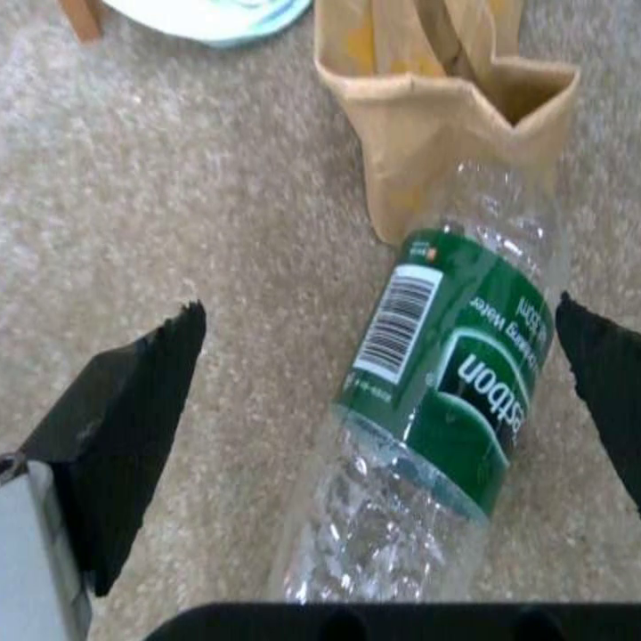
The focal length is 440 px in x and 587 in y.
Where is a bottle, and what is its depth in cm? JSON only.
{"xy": [397, 488], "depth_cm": 13.2}
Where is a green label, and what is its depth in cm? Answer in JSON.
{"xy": [453, 350], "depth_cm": 13.2}
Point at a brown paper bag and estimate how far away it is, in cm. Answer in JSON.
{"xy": [435, 90], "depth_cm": 14.6}
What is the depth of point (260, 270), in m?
0.210
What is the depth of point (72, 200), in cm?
22.6
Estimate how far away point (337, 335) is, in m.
0.198
